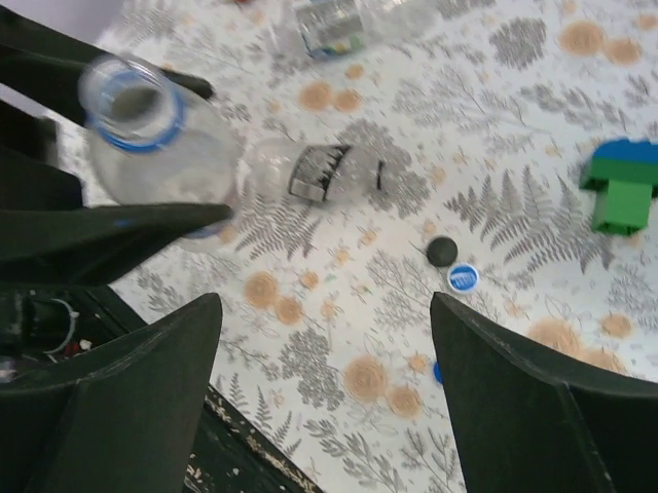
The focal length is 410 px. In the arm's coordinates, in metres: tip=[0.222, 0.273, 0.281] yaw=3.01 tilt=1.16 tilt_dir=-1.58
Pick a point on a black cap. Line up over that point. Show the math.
Black cap: pixel (442, 250)
Spot straight below the gripper: (404, 341)
Error right in the picture ≈ 0.042 m
Error up in the picture ≈ 0.085 m
Picture right, in the arm's axes = (cos(yaw), sin(yaw)) = (cos(3.01), sin(3.01)) = (-0.991, 0.131)
Picture up, in the arm's axes = (-sin(yaw), cos(yaw)) = (-0.131, -0.991)
Move = error right × picture right + error up × picture up = 0.042 × (-0.991, 0.131) + 0.085 × (-0.131, -0.991) = (-0.053, -0.079) m
Target = tip + move = (0.222, 0.273) + (-0.053, -0.079) = (0.169, 0.194) m
Length of the move = √((-0.053)² + (-0.079)²) = 0.095 m
Lined up to begin with (within 0.02 m)? 0.095 ≥ 0.02, so no
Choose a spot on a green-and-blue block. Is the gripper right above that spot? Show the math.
Green-and-blue block: pixel (622, 190)
Spot straight below the gripper: (404, 341)
Error right in the picture ≈ 0.195 m
Error up in the picture ≈ 0.121 m
Picture right, in the arm's axes = (cos(yaw), sin(yaw)) = (cos(3.01), sin(3.01)) = (-0.991, 0.131)
Picture up, in the arm's axes = (-sin(yaw), cos(yaw)) = (-0.131, -0.991)
Move = error right × picture right + error up × picture up = 0.195 × (-0.991, 0.131) + 0.121 × (-0.131, -0.991) = (-0.209, -0.094) m
Target = tip + move = (0.222, 0.273) + (-0.209, -0.094) = (0.013, 0.179) m
Length of the move = √((-0.209)² + (-0.094)²) = 0.229 m
Lined up (within 0.02 m)? 0.229 ≥ 0.02, so no
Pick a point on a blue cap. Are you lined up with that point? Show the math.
Blue cap: pixel (464, 277)
Spot straight below the gripper: (404, 341)
Error right in the picture ≈ 0.060 m
Error up in the picture ≈ 0.056 m
Picture right, in the arm's axes = (cos(yaw), sin(yaw)) = (cos(3.01), sin(3.01)) = (-0.991, 0.131)
Picture up, in the arm's axes = (-sin(yaw), cos(yaw)) = (-0.131, -0.991)
Move = error right × picture right + error up × picture up = 0.060 × (-0.991, 0.131) + 0.056 × (-0.131, -0.991) = (-0.067, -0.048) m
Target = tip + move = (0.222, 0.273) + (-0.067, -0.048) = (0.155, 0.225) m
Length of the move = √((-0.067)² + (-0.048)²) = 0.082 m
Lined up (within 0.02 m)? 0.082 ≥ 0.02, so no
